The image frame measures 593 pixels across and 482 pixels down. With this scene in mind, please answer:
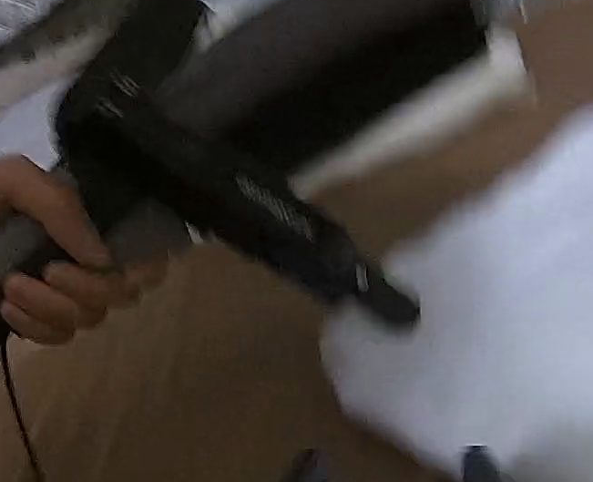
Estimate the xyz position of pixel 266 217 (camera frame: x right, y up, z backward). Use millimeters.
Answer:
(-10, 8, -225)

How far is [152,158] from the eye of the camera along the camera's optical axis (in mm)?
225

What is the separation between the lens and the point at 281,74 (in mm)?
234

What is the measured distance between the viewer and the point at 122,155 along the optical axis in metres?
0.232

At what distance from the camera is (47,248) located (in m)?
0.254

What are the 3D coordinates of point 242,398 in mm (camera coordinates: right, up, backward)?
(-26, -72, -315)

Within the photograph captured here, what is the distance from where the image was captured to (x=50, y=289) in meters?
0.252

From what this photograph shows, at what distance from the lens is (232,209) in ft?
0.736

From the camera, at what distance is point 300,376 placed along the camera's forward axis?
1.011ft

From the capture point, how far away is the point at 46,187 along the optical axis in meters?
0.250

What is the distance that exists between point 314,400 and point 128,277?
95 mm

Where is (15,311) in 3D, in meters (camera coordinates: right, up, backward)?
(-0.109, -0.024, -0.249)

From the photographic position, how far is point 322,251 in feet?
0.745
